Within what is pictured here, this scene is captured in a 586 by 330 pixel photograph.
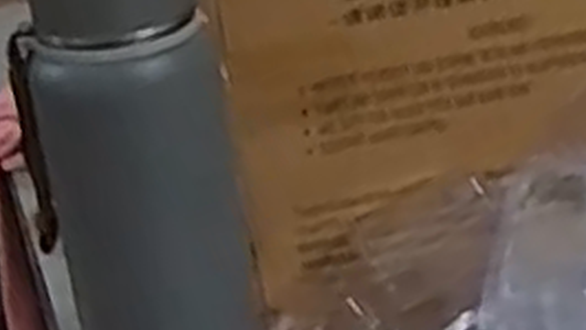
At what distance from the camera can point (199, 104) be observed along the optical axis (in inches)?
20.74

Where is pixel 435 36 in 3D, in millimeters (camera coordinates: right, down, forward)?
(70, -63, 615)

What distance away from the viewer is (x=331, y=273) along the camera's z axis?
2.154ft

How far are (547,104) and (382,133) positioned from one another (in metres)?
0.086

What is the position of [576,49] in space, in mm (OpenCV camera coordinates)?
(143, -58, 634)

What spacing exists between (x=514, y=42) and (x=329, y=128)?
0.102 meters

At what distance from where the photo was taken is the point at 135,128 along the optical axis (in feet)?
1.777

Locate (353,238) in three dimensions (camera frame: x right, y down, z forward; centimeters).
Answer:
(3.2, 3.9, 65.1)

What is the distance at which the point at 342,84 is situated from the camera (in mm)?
619

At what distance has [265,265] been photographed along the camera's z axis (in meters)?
0.656

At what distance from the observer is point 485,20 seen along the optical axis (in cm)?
61.7

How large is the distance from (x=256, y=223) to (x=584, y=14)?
0.197m

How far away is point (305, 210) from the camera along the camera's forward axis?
2.121ft

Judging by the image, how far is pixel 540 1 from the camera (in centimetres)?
61.8

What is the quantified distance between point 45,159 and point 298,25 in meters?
0.137

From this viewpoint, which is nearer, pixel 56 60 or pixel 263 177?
pixel 56 60

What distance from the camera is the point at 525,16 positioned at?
620 millimetres

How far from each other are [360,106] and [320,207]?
0.195ft
